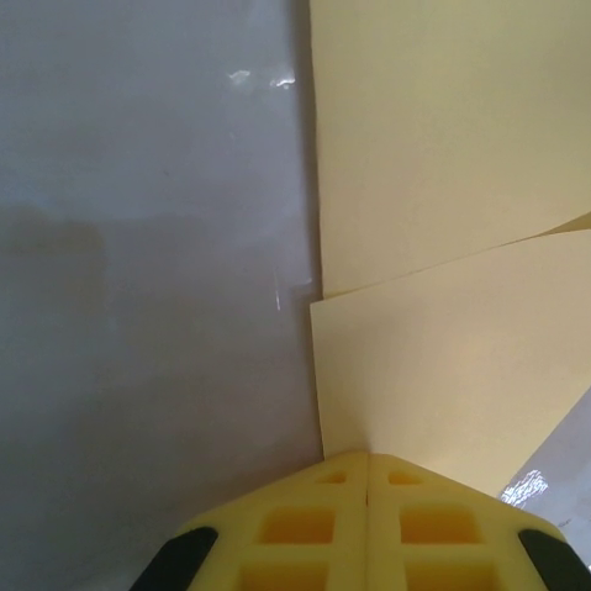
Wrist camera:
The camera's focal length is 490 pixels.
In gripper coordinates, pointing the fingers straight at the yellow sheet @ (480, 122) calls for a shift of 17 mm right and 64 mm up.
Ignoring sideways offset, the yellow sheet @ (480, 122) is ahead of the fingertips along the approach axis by 12 mm.
